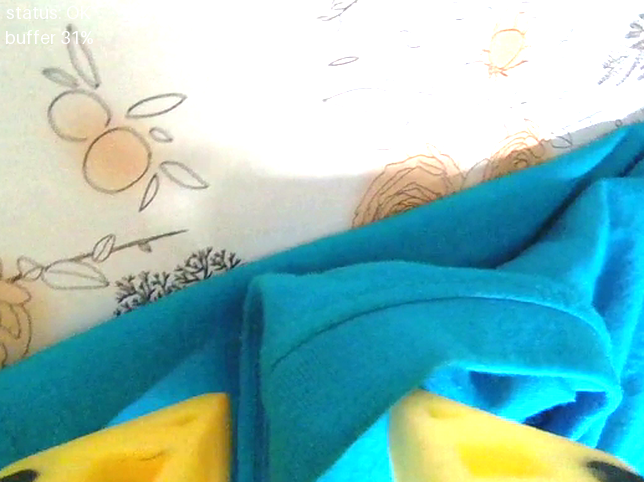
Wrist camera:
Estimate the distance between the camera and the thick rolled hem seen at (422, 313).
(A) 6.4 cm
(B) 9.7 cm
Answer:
B
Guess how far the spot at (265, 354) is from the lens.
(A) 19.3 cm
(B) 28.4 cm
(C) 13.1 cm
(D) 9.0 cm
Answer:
D
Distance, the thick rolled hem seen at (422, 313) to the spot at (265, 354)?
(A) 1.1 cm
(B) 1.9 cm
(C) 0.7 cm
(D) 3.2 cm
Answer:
D
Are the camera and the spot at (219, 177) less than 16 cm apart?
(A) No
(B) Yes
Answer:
B
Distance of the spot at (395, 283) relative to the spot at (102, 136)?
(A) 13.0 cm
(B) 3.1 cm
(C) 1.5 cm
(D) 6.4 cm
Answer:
D
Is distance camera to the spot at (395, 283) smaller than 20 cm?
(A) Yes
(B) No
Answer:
A
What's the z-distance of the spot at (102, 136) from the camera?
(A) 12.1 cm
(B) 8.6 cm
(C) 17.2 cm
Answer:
B
